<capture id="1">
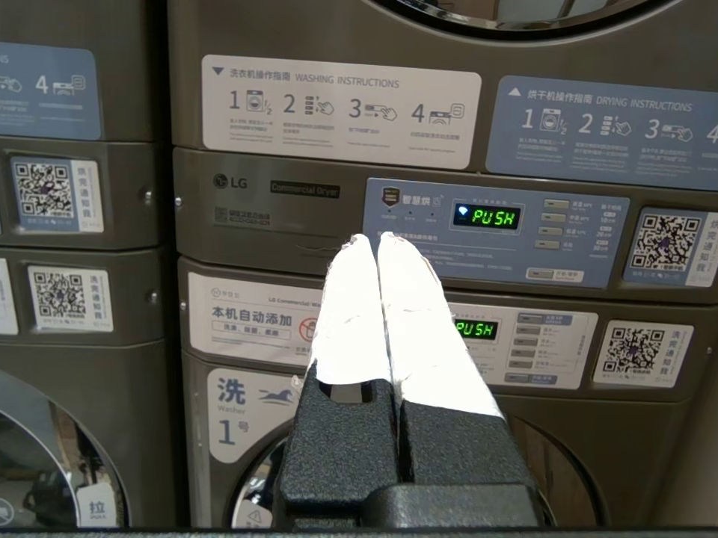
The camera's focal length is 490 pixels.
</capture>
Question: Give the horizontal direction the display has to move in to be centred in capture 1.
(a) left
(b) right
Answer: a

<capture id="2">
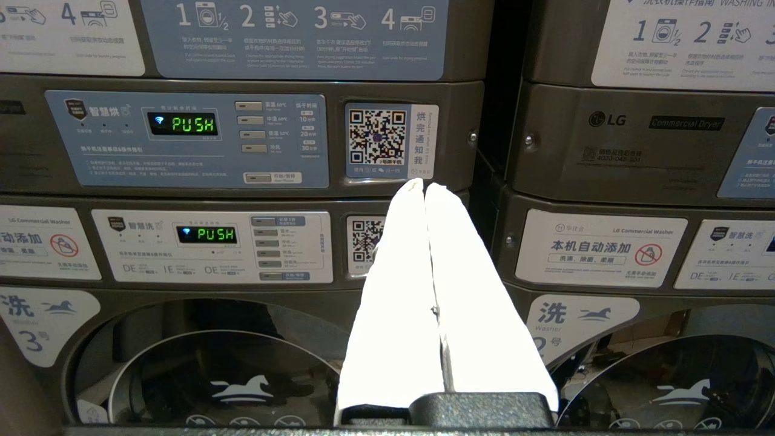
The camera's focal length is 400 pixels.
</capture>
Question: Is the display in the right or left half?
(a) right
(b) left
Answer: b

